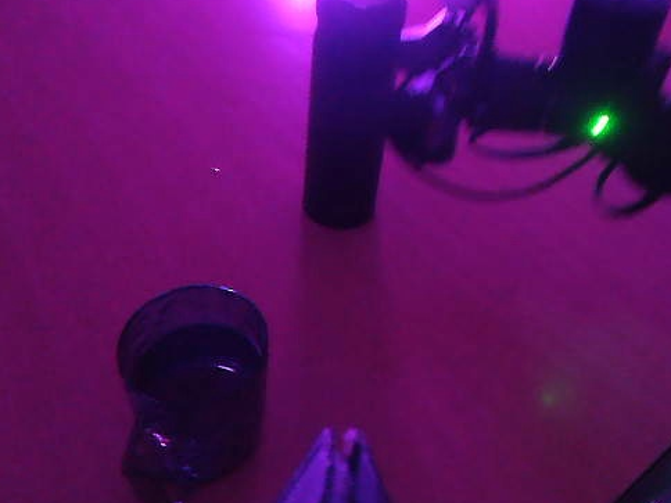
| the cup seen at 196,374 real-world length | 118 mm |
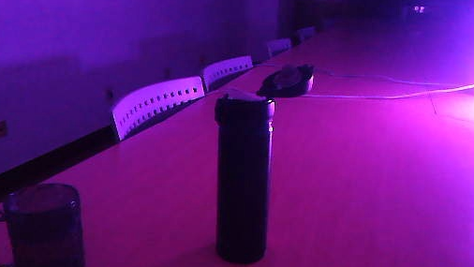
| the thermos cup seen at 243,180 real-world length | 210 mm |
